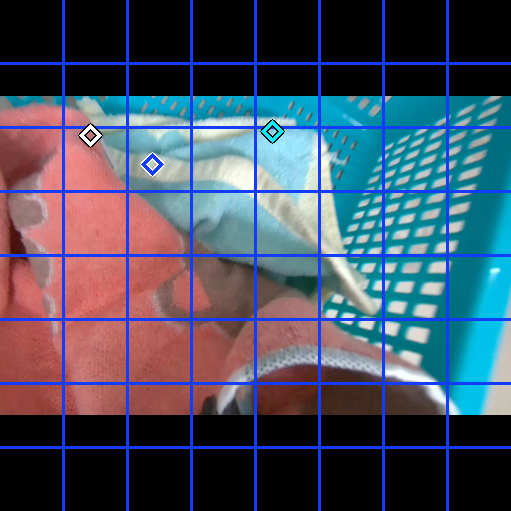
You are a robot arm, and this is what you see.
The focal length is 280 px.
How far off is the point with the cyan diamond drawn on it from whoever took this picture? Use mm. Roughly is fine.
About 180 mm
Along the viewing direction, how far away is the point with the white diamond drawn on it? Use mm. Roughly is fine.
About 129 mm
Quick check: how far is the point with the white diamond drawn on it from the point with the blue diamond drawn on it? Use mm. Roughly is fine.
About 40 mm
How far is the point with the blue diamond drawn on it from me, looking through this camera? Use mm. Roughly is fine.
About 163 mm
